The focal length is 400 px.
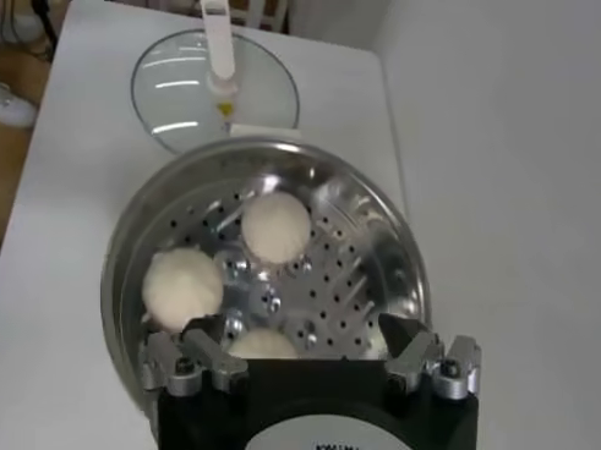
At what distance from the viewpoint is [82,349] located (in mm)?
481

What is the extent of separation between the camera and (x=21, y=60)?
4.702 feet

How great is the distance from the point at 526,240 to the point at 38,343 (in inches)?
23.18

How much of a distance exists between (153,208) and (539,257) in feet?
1.353

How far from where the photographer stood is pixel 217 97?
0.671m

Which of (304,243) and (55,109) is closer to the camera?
(304,243)

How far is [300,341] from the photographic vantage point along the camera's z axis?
16.21 inches

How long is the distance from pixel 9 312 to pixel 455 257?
1.951ft

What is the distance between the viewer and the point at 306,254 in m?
0.453

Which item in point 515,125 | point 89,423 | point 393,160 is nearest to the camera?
point 89,423

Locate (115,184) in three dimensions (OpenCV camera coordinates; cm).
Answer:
(-27.4, -6.1, 58.0)

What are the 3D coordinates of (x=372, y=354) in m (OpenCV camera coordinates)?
(0.076, 0.137, 0.426)

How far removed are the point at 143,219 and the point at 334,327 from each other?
0.224 meters

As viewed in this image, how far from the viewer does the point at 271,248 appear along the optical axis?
41.3 centimetres

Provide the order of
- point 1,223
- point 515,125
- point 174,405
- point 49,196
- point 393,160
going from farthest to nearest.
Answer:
point 1,223, point 393,160, point 49,196, point 515,125, point 174,405

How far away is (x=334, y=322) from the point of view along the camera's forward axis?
1.406 ft

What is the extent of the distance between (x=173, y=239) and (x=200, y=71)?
40.4 cm

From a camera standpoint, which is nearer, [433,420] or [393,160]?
[433,420]

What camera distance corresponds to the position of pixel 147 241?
41.1 cm

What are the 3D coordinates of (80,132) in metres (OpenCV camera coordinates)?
(-0.338, -0.141, 0.598)

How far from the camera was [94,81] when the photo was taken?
0.641 metres

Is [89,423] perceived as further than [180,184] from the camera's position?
Yes

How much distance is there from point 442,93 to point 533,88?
188 millimetres
